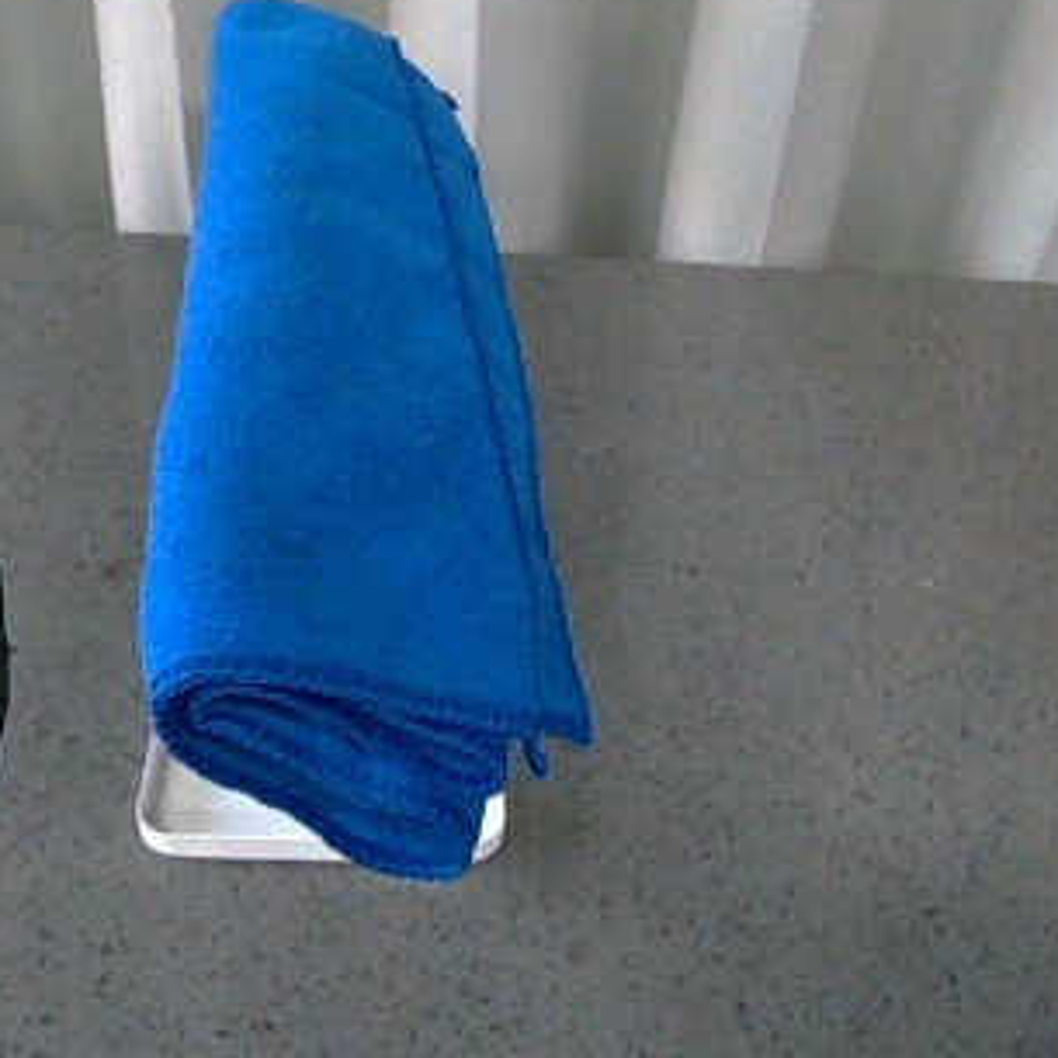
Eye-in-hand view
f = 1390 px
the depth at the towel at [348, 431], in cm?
Its depth is about 33.6 centimetres.

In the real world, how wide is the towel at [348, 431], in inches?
Approximately 3.8 inches.

